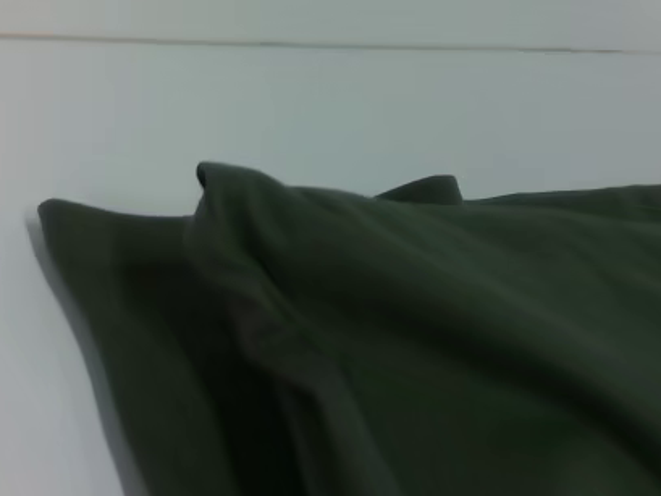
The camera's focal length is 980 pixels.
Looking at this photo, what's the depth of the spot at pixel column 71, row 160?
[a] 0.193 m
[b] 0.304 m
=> [b]
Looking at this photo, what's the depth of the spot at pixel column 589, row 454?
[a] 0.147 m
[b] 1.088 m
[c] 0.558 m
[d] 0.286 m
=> [d]
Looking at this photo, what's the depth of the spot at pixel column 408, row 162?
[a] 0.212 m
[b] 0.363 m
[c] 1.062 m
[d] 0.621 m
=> [b]
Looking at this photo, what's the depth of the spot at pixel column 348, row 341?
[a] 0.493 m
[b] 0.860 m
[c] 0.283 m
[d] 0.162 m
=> [c]
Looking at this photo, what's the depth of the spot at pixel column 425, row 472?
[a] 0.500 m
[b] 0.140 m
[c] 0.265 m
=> [c]
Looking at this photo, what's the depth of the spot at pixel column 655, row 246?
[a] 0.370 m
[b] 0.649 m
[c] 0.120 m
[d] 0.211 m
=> [a]
